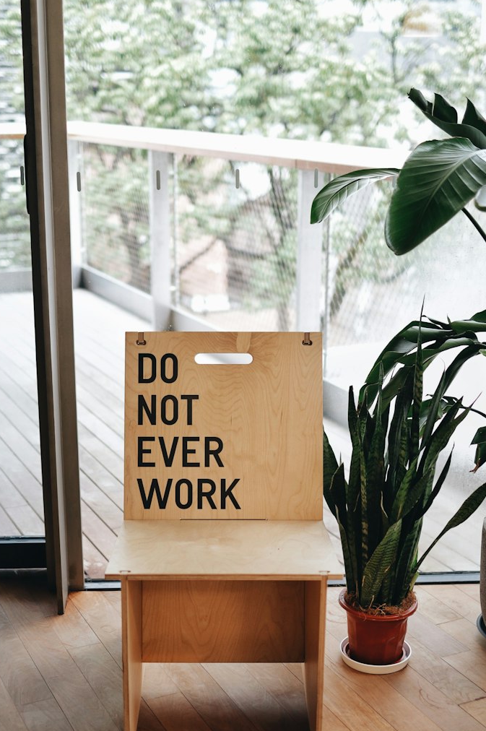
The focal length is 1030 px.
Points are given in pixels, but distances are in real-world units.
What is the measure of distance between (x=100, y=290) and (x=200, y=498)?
3565 millimetres

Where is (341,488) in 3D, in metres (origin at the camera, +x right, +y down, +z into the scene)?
(0.22, 0.28, 2.35)

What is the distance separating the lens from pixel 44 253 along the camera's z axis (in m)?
2.56

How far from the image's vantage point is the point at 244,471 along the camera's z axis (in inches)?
86.9

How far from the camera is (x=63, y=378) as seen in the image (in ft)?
8.82

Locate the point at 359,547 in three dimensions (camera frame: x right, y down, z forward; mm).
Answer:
(266, 415, 2336)

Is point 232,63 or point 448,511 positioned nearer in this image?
point 448,511

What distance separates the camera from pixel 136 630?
216 cm

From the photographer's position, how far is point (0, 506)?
290 centimetres

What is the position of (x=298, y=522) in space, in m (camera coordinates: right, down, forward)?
(0.12, 0.34, 2.20)

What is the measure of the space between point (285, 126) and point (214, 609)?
6.35m

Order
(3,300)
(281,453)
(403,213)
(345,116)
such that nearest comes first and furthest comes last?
(403,213)
(281,453)
(3,300)
(345,116)

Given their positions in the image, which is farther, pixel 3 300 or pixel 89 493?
pixel 89 493

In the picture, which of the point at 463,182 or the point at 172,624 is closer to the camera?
the point at 463,182

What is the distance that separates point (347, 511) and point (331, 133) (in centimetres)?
591

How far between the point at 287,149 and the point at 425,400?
7.53 feet

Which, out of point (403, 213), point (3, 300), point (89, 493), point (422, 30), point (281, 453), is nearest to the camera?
point (403, 213)

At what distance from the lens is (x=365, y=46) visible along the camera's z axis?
7165mm

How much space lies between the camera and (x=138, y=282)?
211 inches

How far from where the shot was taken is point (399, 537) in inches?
89.5

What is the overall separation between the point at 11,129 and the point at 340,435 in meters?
1.76

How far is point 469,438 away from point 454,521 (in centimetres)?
59

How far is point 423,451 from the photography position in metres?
2.28
